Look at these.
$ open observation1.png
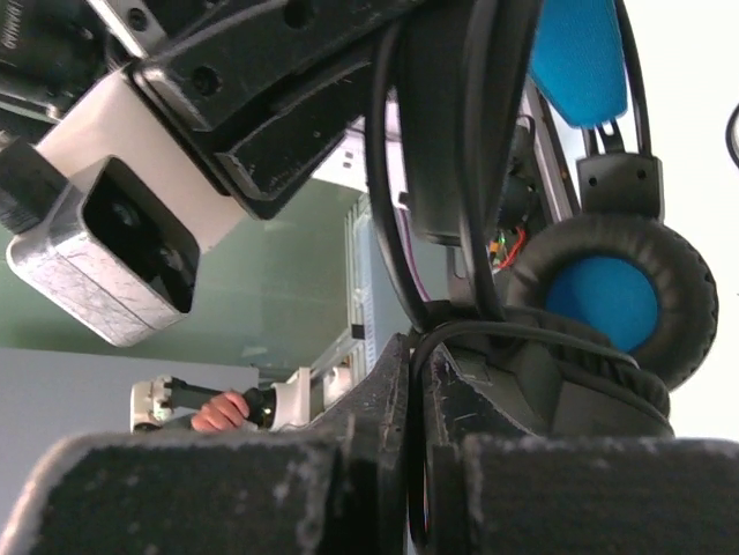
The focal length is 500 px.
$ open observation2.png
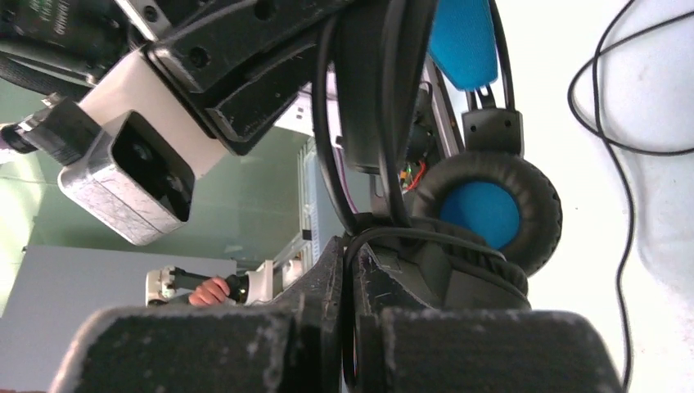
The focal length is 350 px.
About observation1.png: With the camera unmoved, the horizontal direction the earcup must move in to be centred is left.
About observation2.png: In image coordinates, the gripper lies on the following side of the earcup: left.
